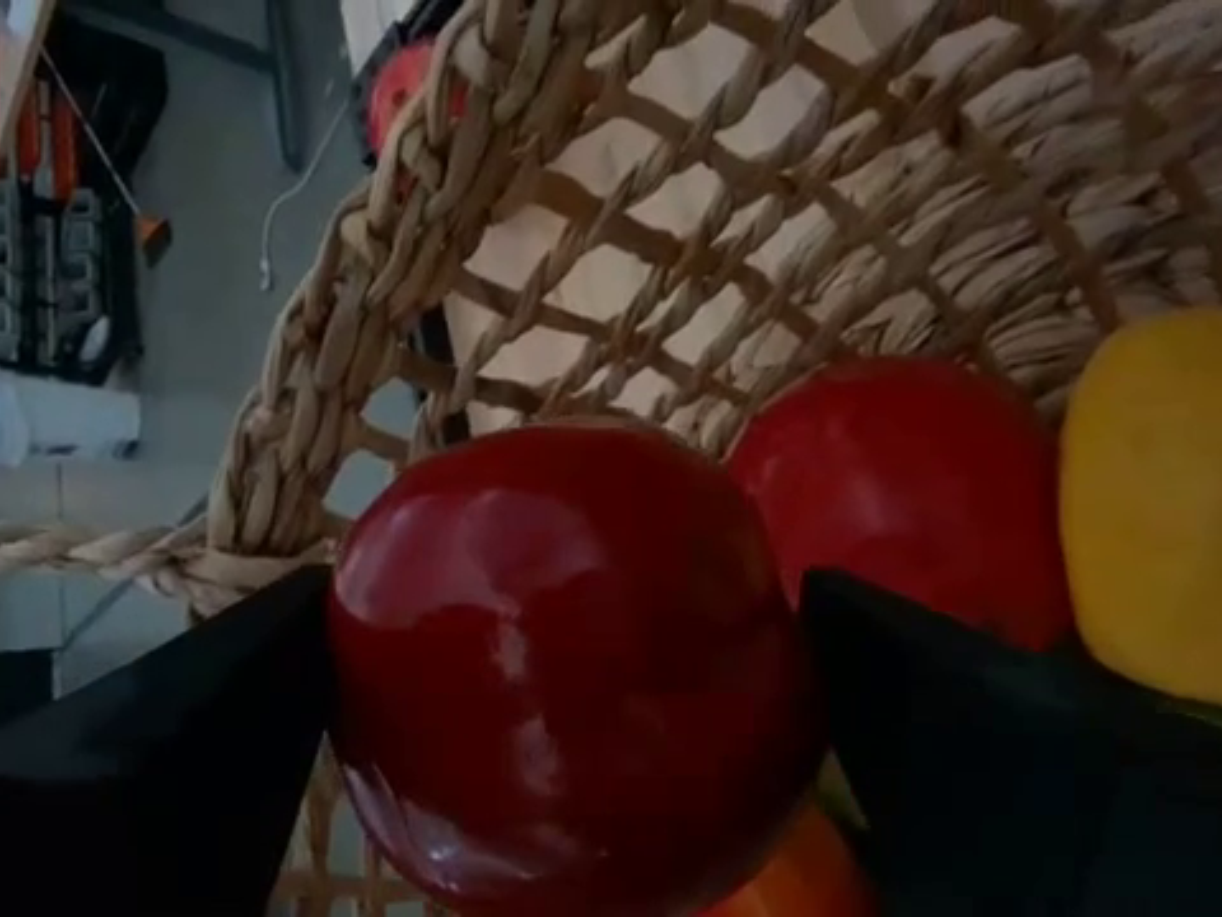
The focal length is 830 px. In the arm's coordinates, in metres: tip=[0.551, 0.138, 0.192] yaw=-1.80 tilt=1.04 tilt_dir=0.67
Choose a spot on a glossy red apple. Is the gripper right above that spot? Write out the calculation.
Glossy red apple: at (566, 666)
Where the gripper would land: (586, 610)
Gap right in the picture ≈ 0.018 m, after correcting for the viewing angle (in raw pixels, the point is left of the landing spot)
Gap up in the picture ≈ -0.006 m
Picture right, in the arm's axes = (cos(yaw), sin(yaw)) = (cos(-1.80), sin(-1.80)) = (-0.227, -0.974)
Picture up, in the arm's axes = (-sin(yaw), cos(yaw)) = (0.974, -0.227)
Move = gap right * picture right + gap up * picture up = 0.018 * (-0.227, -0.974) + (-0.006) * (0.974, -0.227) = (-0.010, -0.016) m
Target = tip + move = (0.551, 0.138) + (-0.010, -0.016) = (0.541, 0.122) m
Length of the move = sqrt((-0.010)^2 + (-0.016)^2) = 0.019 m
Lined up (within 0.02 m)? 0.019 < 0.02, so yes
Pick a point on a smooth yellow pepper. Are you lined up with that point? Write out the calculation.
Smooth yellow pepper: at (1197, 497)
Where the gripper would land: (586, 610)
Gap right in the picture ≈ 0.043 m
Gap up in the picture ≈ 0.020 m
Picture right, in the arm's axes = (cos(yaw), sin(yaw)) = (cos(-1.80), sin(-1.80)) = (-0.227, -0.974)
Picture up, in the arm's axes = (-sin(yaw), cos(yaw)) = (0.974, -0.227)
Move = gap right * picture right + gap up * picture up = 0.043 * (-0.227, -0.974) + 0.020 * (0.974, -0.227) = (0.010, -0.046) m
Target = tip + move = (0.551, 0.138) + (0.010, -0.046) = (0.561, 0.092) m
Length of the move = sqrt(0.010^2 + (-0.046)^2) = 0.047 m
Lined up (within 0.02 m)? 0.047 >= 0.02, so no
